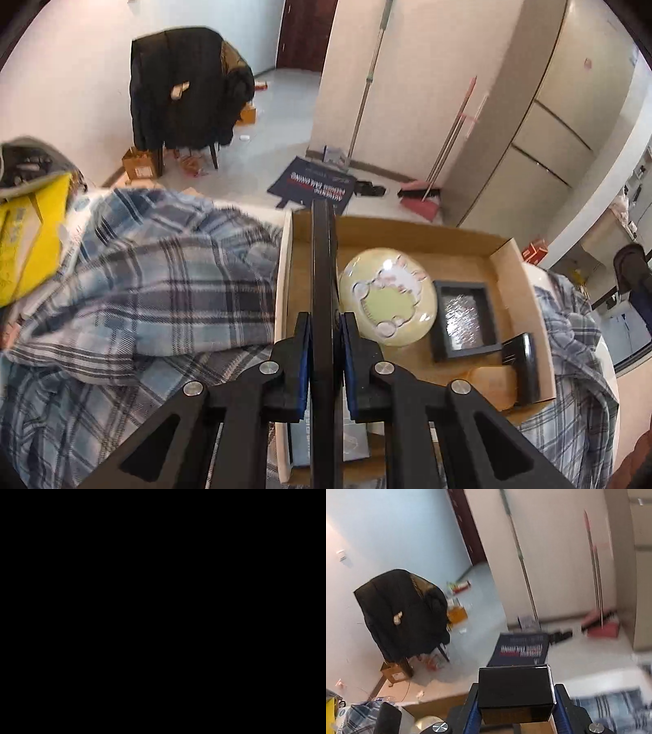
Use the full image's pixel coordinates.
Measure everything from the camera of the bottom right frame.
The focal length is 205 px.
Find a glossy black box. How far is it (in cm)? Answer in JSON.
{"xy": [516, 690], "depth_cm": 10.3}
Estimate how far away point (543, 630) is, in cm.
169.3
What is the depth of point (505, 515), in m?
1.262
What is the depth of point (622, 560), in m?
1.113
